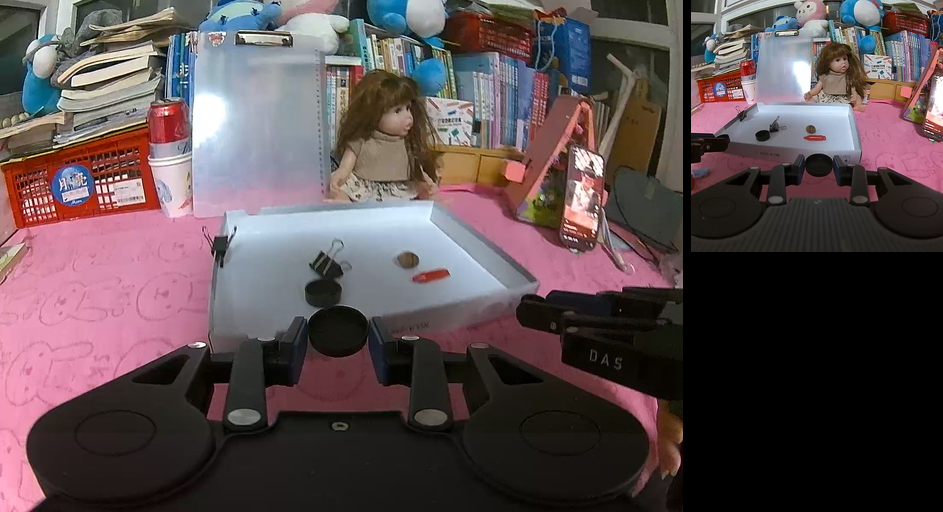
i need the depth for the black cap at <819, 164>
15.1 cm
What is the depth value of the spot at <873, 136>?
31.7 cm
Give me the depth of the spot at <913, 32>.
42.4 cm
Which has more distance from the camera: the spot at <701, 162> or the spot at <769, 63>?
The spot at <769, 63>
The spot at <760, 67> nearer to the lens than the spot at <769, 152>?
Nope
